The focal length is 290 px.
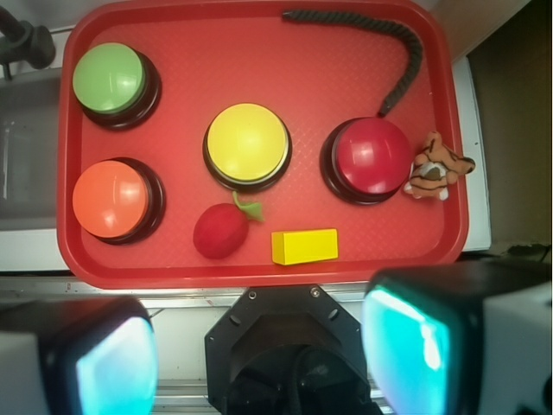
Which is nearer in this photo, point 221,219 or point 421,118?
point 221,219

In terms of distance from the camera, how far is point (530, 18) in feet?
0.72

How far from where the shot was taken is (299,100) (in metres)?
0.29

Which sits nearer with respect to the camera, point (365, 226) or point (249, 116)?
point (249, 116)

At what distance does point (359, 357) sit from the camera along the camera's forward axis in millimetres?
259

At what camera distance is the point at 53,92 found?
294mm

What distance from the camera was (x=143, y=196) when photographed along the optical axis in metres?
0.25

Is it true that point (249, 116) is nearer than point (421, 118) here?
Yes

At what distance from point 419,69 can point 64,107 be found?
371 millimetres

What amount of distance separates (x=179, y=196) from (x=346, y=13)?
0.26 m

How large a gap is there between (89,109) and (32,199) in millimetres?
119

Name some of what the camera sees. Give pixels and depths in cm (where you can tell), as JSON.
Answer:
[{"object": "small plush tiger", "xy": [436, 169], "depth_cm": 25.4}, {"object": "red plastic tray", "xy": [259, 39], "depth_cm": 29.9}, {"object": "dark braided rope", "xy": [416, 53]}]

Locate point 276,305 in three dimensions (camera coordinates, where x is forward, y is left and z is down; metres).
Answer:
(0.266, -0.013, 0.088)

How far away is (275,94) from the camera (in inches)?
11.59

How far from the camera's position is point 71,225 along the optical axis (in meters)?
0.27

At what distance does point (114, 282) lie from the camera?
0.879 ft

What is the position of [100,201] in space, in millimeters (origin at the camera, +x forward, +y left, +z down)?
(246, 142, -8)

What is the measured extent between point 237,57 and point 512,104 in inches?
11.25
